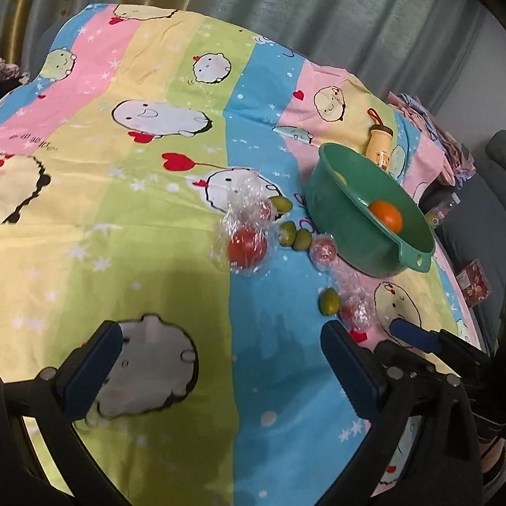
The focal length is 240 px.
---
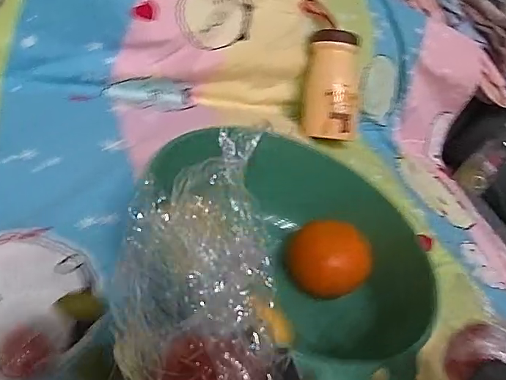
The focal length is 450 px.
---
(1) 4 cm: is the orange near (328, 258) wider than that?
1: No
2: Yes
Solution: 2: Yes
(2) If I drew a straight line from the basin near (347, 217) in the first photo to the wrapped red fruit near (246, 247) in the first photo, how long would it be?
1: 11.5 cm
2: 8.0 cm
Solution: 1: 11.5 cm
